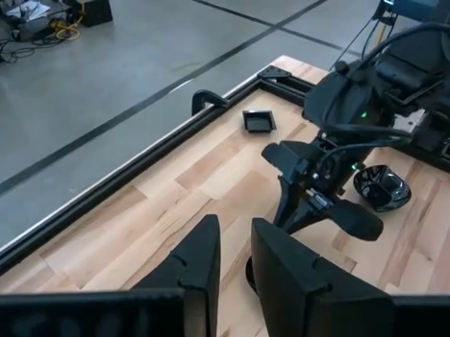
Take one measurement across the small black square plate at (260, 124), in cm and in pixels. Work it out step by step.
True span ≈ 5.8 cm
Edges: (244, 121), (273, 121)
Span in the image = 273 − 244 = 29 px
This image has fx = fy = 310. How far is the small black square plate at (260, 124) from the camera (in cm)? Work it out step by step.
Depth = focal length × true span ÷ span in the image = 310 × 5.8 ÷ 29 = 62.0 cm
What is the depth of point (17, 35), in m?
2.695
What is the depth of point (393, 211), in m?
0.501
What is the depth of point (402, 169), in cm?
56.4
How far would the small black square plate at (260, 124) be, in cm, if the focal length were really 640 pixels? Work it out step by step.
Depth = focal length × true span ÷ span in the image = 640 × 5.8 ÷ 29 = 128.0 cm
